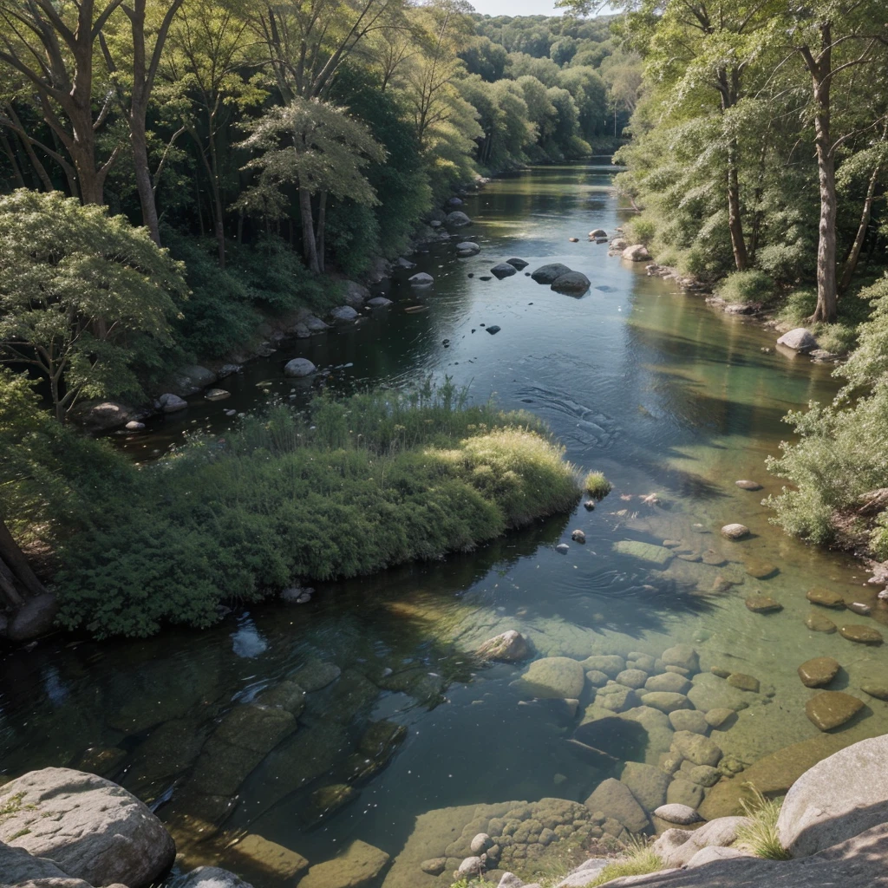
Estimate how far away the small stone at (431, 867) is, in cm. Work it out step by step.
Edges: (420, 869), (445, 864)
Real size ≈ 25.1 cm
Size in pixels = √((445 − 420)² + (869 − 864)²) = 25 px
Focal length ≈ 640 px
Depth = focal length × real size / size in pixels = 640 × 25.1 / 25 = 642.6 cm
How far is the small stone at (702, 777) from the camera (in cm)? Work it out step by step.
Edges: (687, 775), (721, 775)
Real size ≈ 40.5 cm
Size in pixels = 721 − 687 = 34 px
Depth = focal length × real size / size in pixels = 640 × 40.5 / 34 = 762.4 cm
